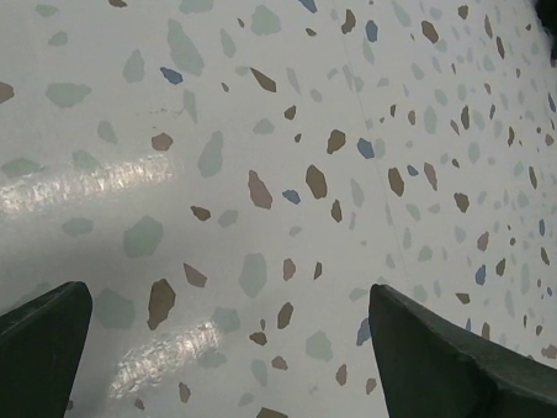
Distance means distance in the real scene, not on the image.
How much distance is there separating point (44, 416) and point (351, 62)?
253mm

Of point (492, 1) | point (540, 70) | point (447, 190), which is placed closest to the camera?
point (447, 190)

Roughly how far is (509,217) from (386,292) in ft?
1.02

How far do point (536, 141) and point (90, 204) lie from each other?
1.382 feet

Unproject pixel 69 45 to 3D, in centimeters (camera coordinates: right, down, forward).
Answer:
(-8.2, -6.5, 18.5)

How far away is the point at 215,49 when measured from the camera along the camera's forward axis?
231 millimetres

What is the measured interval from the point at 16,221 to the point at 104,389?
70 millimetres

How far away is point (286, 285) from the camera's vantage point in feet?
0.79

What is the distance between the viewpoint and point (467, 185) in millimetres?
366

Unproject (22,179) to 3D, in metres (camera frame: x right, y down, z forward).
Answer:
(-0.092, -0.011, 0.168)

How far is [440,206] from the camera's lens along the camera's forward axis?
0.34m

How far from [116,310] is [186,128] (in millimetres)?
85

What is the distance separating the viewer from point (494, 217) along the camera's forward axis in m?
0.39

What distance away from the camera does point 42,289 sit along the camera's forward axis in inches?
6.58

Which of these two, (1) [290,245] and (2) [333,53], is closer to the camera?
(1) [290,245]

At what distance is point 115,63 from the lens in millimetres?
197

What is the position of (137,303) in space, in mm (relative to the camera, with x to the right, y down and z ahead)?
(-57, 38, 189)

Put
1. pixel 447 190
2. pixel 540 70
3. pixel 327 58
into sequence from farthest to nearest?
pixel 540 70, pixel 447 190, pixel 327 58

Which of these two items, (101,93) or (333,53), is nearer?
(101,93)

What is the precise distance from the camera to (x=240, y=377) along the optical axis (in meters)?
0.22

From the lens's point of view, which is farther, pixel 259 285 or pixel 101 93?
pixel 259 285

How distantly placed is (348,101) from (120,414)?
20.7 cm

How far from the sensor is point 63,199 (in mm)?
176
